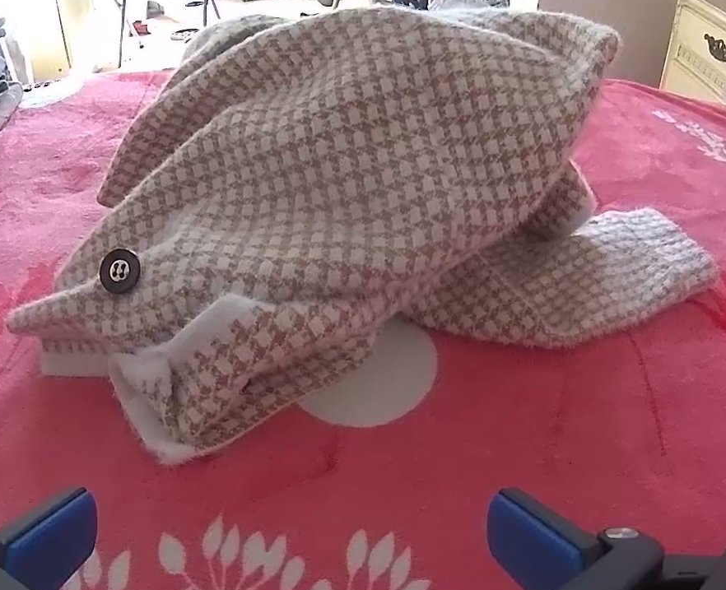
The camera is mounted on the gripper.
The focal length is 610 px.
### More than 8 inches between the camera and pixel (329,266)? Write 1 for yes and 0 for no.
1

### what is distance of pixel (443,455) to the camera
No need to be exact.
13 inches

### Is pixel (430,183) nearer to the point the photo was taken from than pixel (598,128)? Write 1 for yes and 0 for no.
1

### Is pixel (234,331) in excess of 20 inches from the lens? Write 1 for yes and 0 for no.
0

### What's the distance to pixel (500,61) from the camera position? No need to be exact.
13 inches

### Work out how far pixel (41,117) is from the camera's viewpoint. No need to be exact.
28 inches

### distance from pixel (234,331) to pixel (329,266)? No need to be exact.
2 inches

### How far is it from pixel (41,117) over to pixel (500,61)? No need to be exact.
25 inches

